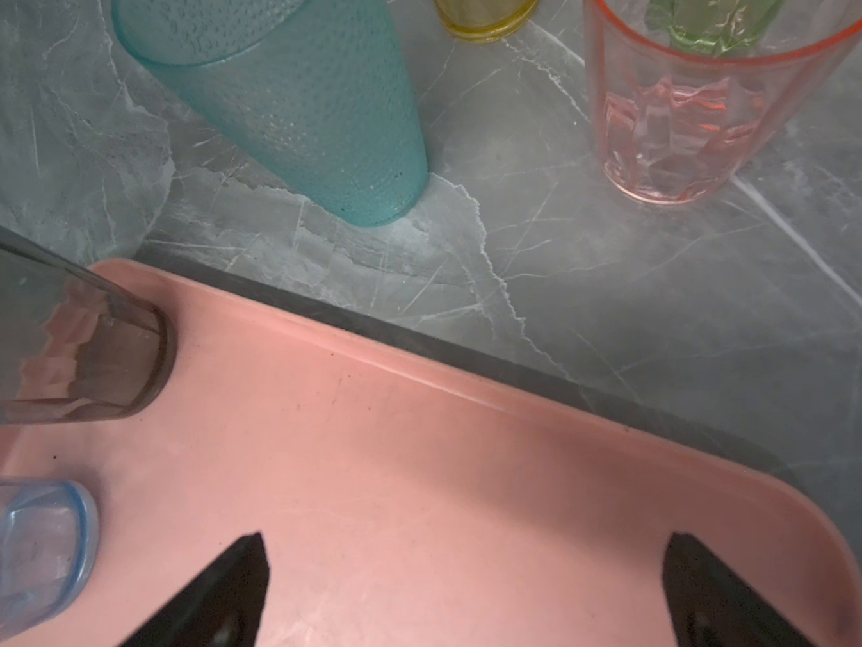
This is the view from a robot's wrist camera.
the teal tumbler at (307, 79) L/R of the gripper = left
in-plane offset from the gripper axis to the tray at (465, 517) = 0.004 meters right and 0.063 meters down
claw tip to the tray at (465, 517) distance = 0.088 meters
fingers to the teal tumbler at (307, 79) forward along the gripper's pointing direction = 0.082 meters
